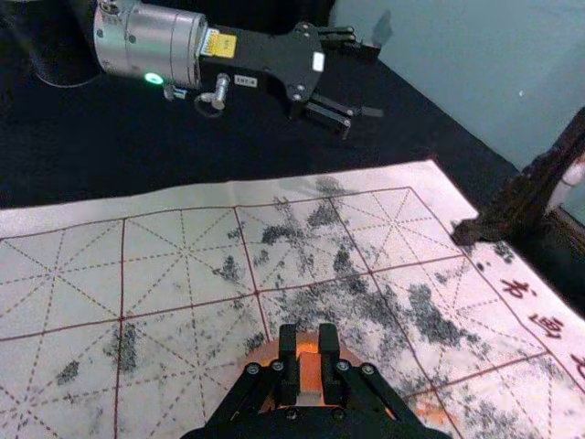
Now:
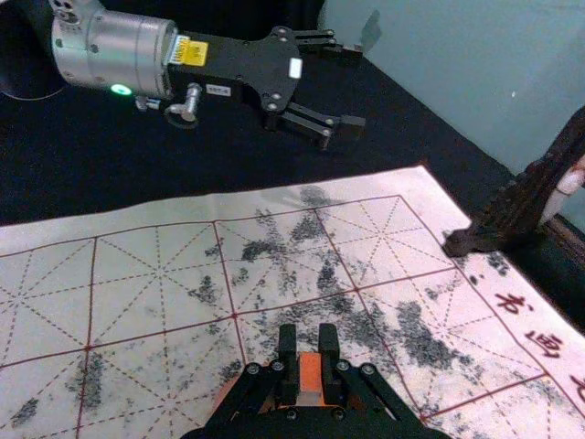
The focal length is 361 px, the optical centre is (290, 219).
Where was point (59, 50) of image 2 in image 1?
[100, 40]
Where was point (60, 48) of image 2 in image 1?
[101, 37]
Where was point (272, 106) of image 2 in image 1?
[297, 97]
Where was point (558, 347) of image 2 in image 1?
[559, 329]
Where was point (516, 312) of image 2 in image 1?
[521, 296]
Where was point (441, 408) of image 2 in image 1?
[450, 380]
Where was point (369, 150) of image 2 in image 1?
[381, 144]
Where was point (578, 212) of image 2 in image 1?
[581, 203]
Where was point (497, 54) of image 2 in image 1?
[506, 54]
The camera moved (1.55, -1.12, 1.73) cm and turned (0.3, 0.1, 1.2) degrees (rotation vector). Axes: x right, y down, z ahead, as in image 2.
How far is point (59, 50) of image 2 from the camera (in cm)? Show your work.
Match in image 1: (100, 40)
Lens distortion: small
Without the rotation = (100, 40) rotated by (-0.3, -0.1, -1.2) degrees = (96, 46)
Parallax in x = 96 - 59 = 37 px
Pixels from centre = 96 - 290 = -194 px
Depth = (focal length · move right - pixels from centre · move ahead) / parallax = (361 · 1.55 - (-194) · 1.73) / 37 = (559.55 - (-335.62)) / 37 = 895.17 / 37 = 24.2 cm
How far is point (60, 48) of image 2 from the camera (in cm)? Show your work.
Match in image 1: (101, 37)
Lens distortion: small
Without the rotation = (101, 37) rotated by (-0.3, -0.1, -1.2) degrees = (97, 43)
Parallax in x = 97 - 60 = 37 px
Pixels from centre = 97 - 290 = -193 px
Depth = (focal length · move right - pixels from centre · move ahead) / parallax = (361 · 1.55 - (-193) · 1.73) / 37 = (559.55 - (-333.89)) / 37 = 893.44 / 37 = 24.1 cm
